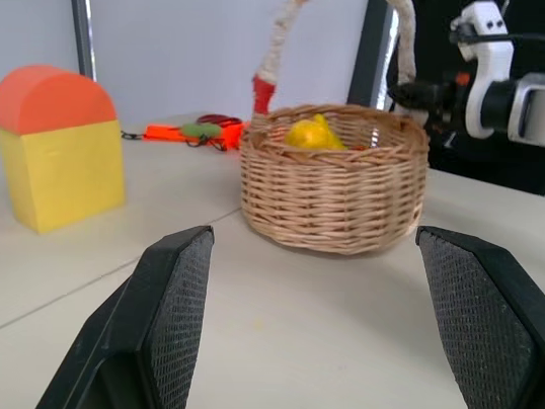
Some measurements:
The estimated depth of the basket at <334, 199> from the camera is 35.7 cm.
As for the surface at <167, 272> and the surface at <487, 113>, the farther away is the surface at <487, 113>.
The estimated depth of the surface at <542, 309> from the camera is 6.4 cm.
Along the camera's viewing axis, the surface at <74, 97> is 40.8 cm out.
